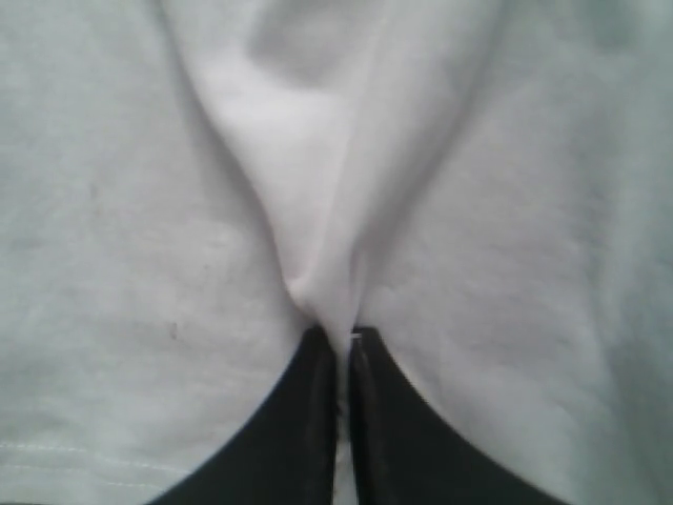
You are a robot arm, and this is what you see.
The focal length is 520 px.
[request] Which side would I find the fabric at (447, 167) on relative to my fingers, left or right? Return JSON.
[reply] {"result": "right"}
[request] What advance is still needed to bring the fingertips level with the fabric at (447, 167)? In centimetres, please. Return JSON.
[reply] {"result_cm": 0.9}
